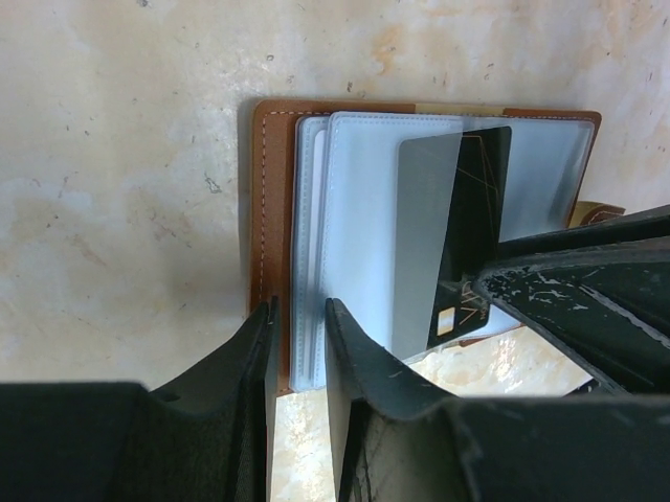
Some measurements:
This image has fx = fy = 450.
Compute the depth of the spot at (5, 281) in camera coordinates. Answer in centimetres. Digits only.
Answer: 11.0
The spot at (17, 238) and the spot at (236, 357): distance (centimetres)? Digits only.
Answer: 6.7
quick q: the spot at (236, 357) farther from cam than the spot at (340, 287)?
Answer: no
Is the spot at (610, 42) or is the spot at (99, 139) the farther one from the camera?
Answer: spot at (610, 42)
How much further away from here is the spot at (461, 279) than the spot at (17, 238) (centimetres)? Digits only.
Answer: 7.4
